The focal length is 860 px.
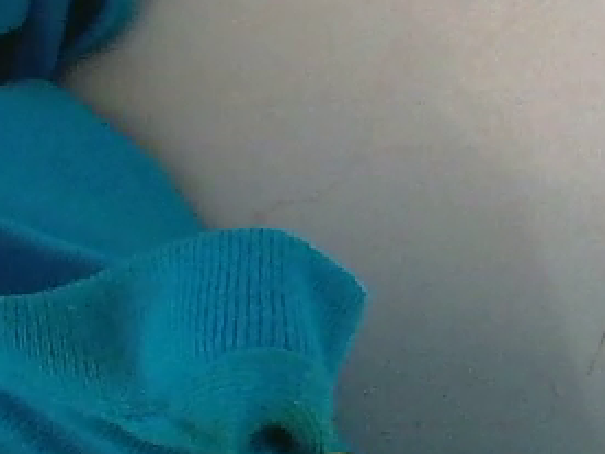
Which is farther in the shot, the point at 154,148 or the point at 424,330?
the point at 154,148

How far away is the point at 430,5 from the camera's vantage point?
0.229 meters

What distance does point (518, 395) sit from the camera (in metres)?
0.223

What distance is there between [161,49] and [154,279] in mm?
191

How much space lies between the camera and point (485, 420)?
0.747ft

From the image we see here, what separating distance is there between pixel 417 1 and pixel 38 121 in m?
0.111

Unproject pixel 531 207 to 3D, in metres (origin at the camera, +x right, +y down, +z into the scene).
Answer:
(0.058, -0.005, 0.219)

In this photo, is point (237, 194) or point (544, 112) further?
point (237, 194)

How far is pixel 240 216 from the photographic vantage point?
0.861 feet

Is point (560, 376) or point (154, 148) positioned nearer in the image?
point (560, 376)

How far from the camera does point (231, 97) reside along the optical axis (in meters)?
0.262

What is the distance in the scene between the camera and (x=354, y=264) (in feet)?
0.801

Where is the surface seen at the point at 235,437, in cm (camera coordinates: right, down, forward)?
(-0.6, 1.9, 8.0)

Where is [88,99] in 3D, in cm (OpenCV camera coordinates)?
(-7.3, -4.3, 29.1)

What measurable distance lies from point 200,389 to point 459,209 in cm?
15.4

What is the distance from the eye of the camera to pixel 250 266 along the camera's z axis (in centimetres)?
9.4

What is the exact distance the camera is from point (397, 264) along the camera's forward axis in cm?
23.8

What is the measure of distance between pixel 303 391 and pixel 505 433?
0.156 meters

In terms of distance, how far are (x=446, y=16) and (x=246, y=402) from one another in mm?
168

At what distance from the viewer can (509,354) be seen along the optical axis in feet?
0.733

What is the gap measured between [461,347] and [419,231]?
3.3 centimetres
